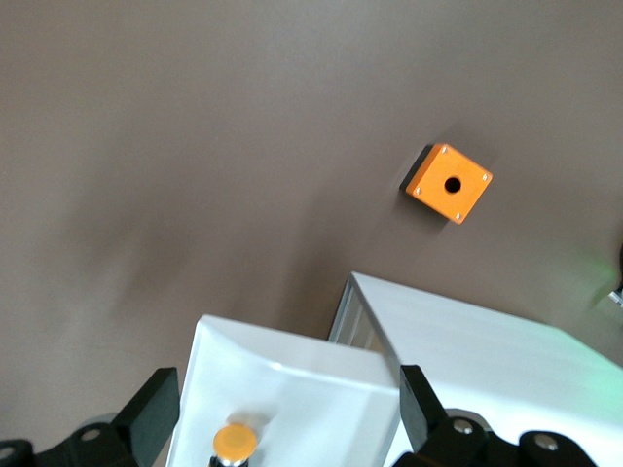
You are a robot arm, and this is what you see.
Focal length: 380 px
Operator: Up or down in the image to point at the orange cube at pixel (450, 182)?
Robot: up
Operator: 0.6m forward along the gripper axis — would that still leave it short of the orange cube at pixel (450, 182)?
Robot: No
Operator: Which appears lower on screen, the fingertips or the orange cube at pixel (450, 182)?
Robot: The fingertips
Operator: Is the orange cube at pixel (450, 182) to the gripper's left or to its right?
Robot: right
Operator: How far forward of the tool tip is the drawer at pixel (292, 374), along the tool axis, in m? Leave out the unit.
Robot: 0.113
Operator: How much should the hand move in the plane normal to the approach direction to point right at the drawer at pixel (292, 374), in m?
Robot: left by 0.004; down by 0.058
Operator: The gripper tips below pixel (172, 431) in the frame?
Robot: No
